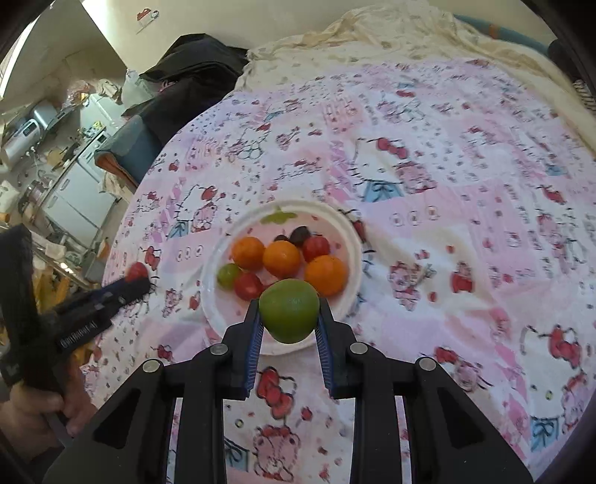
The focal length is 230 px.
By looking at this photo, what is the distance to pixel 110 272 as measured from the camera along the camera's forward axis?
0.376 meters

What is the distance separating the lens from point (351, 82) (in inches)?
18.83

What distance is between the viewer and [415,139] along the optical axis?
0.288 meters

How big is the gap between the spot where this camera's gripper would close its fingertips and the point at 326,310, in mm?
28

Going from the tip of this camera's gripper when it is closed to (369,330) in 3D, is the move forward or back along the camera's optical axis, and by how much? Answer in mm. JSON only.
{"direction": "forward", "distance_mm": 61}

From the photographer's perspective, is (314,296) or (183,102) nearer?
(314,296)

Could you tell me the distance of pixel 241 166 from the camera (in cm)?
41.1

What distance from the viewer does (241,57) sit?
1040 millimetres

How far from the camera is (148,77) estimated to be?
0.762 meters

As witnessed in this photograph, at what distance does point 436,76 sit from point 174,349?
0.816 m

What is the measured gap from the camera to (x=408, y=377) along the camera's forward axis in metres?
0.061

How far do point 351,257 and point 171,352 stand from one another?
0.844 feet

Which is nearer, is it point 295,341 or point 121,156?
point 295,341

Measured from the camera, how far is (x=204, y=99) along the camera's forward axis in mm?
826

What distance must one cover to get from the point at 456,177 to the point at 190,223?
402 mm

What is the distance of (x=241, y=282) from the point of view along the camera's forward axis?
0.841 feet

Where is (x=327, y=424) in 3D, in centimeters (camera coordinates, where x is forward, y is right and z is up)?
(16.1, 3.5, -16.0)

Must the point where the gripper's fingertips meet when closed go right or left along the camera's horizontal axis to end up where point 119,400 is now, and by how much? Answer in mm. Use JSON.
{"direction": "left", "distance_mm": 51}

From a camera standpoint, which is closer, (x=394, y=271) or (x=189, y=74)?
(x=394, y=271)

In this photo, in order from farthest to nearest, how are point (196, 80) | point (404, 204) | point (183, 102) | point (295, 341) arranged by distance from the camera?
point (196, 80) > point (183, 102) > point (404, 204) > point (295, 341)

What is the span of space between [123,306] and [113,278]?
0.307 m

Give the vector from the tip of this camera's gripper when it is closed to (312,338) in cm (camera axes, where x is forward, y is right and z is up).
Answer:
(7.1, 2.1, -4.7)

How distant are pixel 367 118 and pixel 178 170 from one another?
1.350 feet

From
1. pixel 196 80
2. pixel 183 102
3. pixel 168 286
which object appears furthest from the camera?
pixel 196 80

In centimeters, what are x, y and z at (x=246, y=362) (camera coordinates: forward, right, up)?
(7.1, -1.5, -3.9)

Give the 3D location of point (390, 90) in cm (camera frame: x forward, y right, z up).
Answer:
(38.2, 22.3, 34.6)

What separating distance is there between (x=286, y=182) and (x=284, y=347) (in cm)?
23.5
